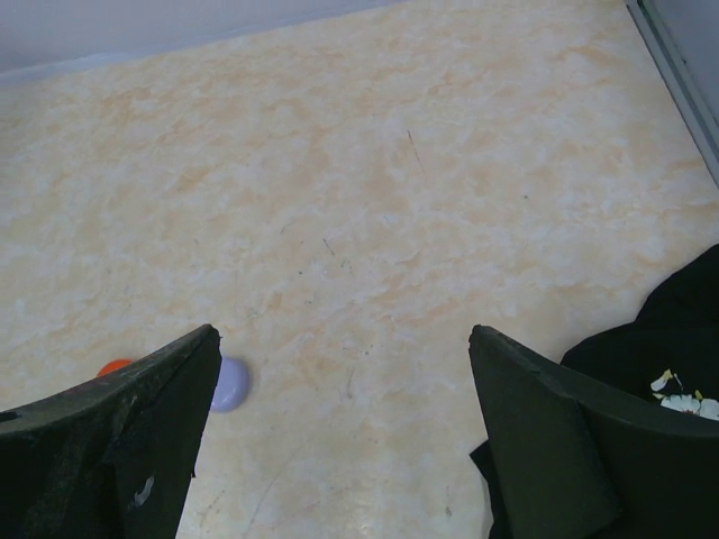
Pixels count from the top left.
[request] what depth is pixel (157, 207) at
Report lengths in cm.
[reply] 51.9 cm
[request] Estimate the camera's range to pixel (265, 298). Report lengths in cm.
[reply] 44.0 cm
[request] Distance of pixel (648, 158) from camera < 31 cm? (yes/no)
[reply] no
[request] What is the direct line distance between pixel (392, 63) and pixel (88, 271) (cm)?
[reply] 44.1 cm
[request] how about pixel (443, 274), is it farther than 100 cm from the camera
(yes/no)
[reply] no
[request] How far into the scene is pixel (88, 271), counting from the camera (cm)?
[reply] 49.7 cm
